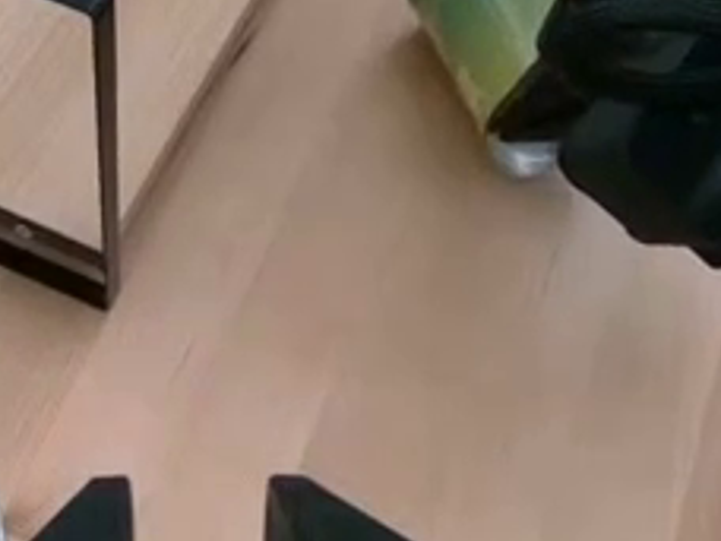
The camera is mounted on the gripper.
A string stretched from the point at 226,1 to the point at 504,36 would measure 5 in.
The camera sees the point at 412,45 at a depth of 20 in.
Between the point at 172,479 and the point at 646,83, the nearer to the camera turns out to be the point at 646,83.
